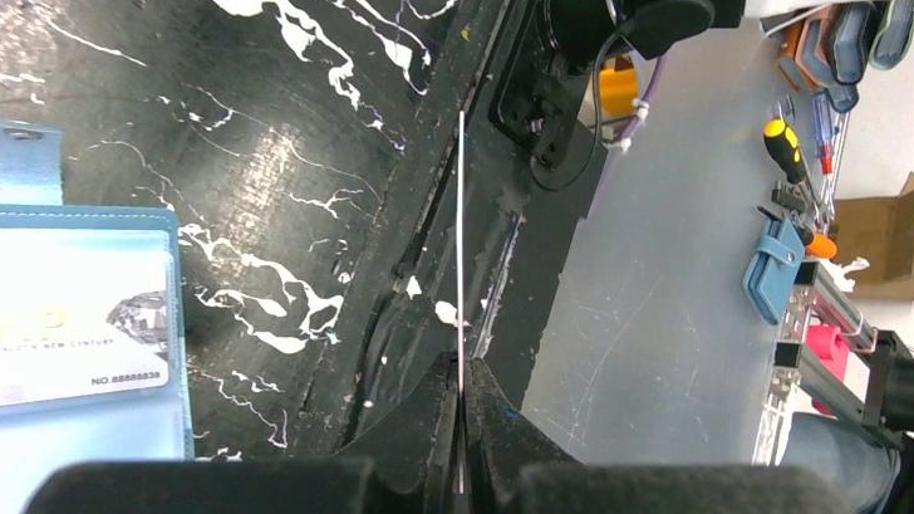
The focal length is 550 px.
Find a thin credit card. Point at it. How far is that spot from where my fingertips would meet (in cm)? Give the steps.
Where the fingertips would meet: pixel (459, 362), depth: about 14.9 cm
Thin credit card: pixel (58, 317), depth: about 21.3 cm
Forward = object depth - fingertip depth = 21.3 - 14.9 = 6.4 cm
Right of the fingertips: about -16.0 cm
Down from the fingertips: about -1.0 cm
Distance = sqrt(forward^2 + right^2 + down^2) = sqrt(6.4^2 + (-16.0)^2 + (-1.0)^2) = 17.3 cm
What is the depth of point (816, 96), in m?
0.683
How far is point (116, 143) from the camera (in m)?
0.232
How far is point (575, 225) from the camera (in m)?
0.417
